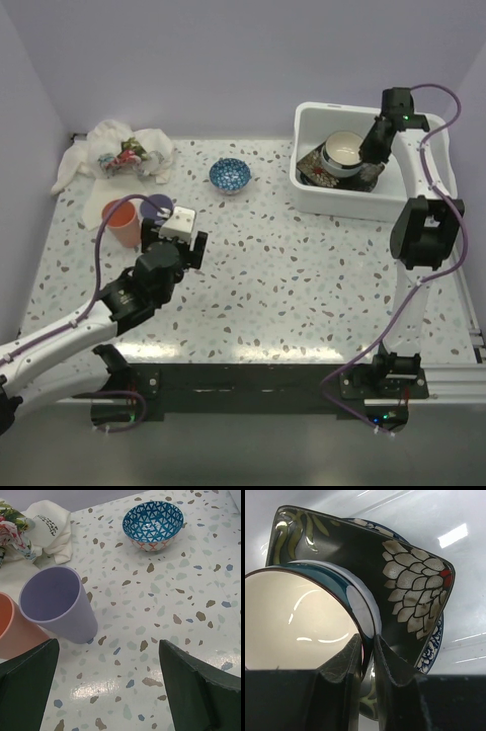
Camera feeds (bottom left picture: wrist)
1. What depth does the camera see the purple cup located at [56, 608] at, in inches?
Somewhere near 12.7 in.
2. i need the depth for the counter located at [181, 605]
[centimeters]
35.0 cm from the camera.
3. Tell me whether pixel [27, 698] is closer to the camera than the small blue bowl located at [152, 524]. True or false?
True.
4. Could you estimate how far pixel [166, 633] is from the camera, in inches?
Approximately 13.1 in.
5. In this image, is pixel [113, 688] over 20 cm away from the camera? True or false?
True.
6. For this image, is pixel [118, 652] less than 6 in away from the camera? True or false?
False.
